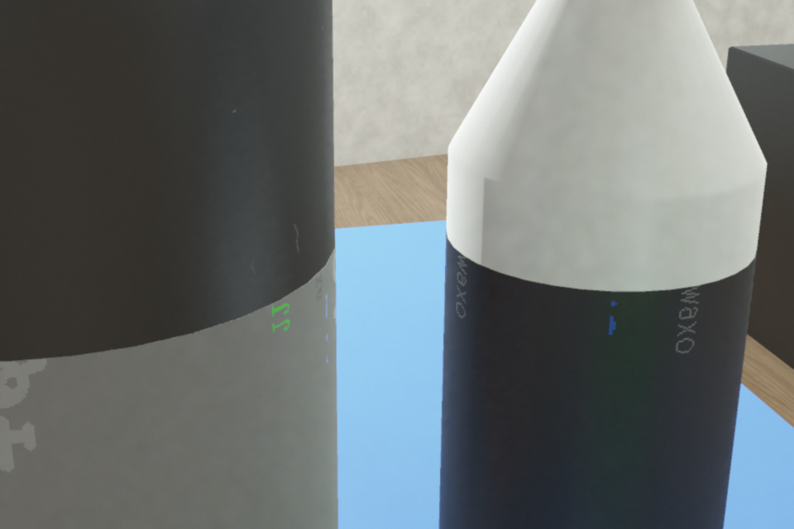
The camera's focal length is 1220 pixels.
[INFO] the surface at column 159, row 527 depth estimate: 5.6 in
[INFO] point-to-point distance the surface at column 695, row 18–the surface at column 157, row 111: 6.0 in
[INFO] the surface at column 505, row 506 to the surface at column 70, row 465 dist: 5.9 in
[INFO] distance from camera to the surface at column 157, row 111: 5.0 in
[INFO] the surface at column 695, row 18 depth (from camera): 9.8 in
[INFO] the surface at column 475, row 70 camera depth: 137.7 in
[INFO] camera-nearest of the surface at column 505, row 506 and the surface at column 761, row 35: The surface at column 505, row 506
